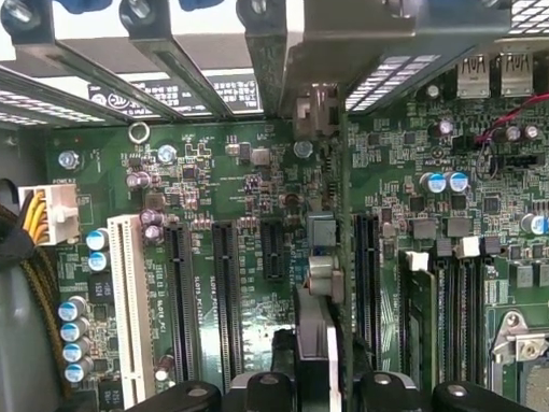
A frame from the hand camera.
How far into the scene is the green motherboard near x=222, y=198, counting from the camera, in inches? No need to be exact. Digits only.
=> 7
How far into the scene is the surface at x=62, y=0, counting from the camera, in inches? No need to be exact. Digits only.
=> 3
How far into the scene is the gpu near x=315, y=326, counting from the camera, in inches? No need to be exact. Digits only.
=> 5
How far into the scene is the yellow-wired connector near x=53, y=214, counting from the camera, in inches? No need to be exact. Digits only.
=> 6
How far into the scene is the surface at x=29, y=157, counting from the camera, in inches? No need to be exact. Digits only.
=> 7
How far into the scene is the surface at x=291, y=406, counting from the camera, in inches? No need to be exact. Digits only.
=> 4
Distance from camera: which is greater, the surface at x=195, y=23 or the surface at x=13, y=247?
=> surface at x=13, y=247
